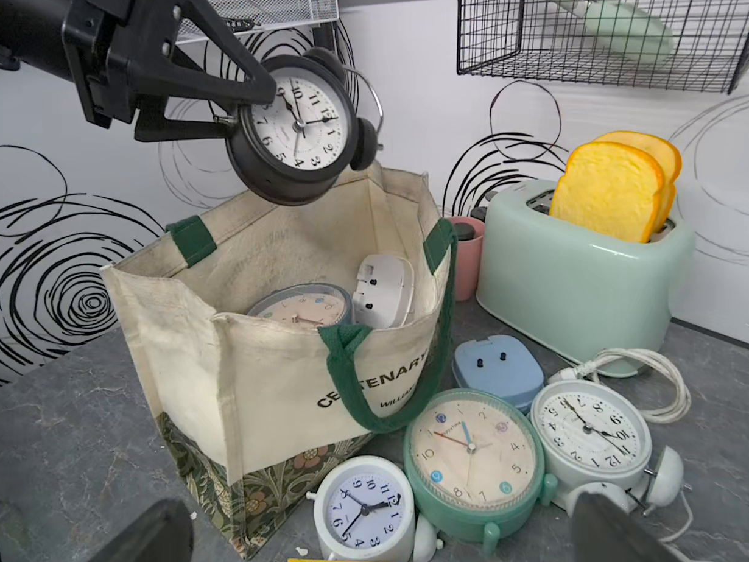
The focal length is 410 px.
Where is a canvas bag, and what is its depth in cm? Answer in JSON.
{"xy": [268, 399], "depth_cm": 30.3}
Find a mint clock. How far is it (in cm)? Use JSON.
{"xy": [475, 468], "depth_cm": 36.1}
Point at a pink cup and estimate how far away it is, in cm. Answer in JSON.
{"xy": [467, 247], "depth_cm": 56.5}
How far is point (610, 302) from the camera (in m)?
0.434
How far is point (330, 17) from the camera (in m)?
0.721
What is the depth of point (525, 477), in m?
0.352
